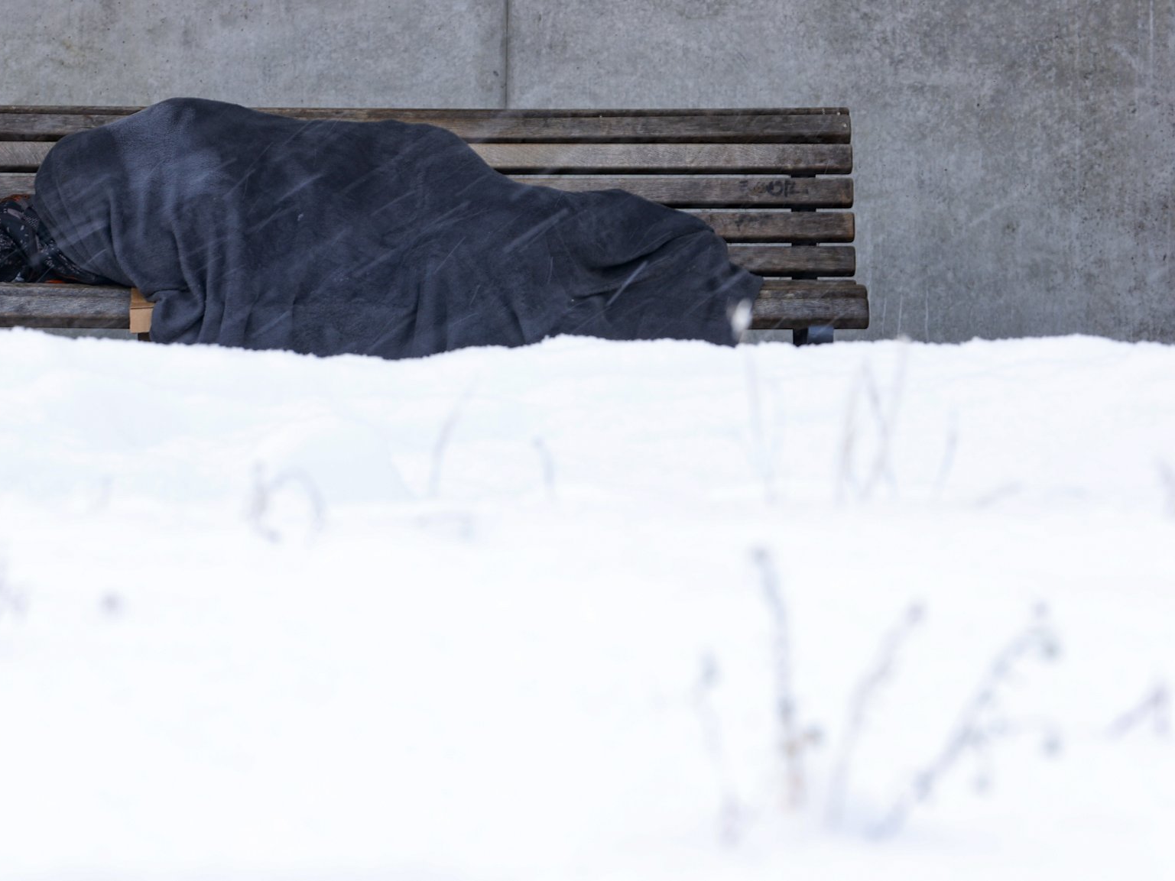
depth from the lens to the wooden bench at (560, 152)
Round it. About 416 centimeters
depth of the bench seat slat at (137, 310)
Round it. About 371 centimeters
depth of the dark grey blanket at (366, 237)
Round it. About 374 centimeters
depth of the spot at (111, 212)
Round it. About 371 centimeters
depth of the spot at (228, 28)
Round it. About 465 centimeters
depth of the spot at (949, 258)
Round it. About 468 centimeters
